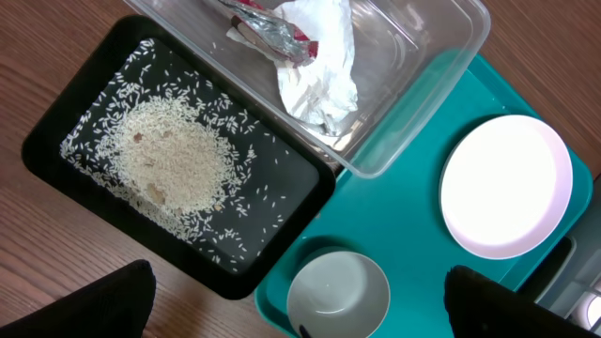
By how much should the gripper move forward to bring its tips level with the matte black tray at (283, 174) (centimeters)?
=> 25.2
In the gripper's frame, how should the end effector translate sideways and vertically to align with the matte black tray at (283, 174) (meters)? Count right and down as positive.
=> [-0.022, 0.091]
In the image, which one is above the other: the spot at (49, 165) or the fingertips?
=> the spot at (49, 165)
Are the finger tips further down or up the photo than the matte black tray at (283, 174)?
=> down
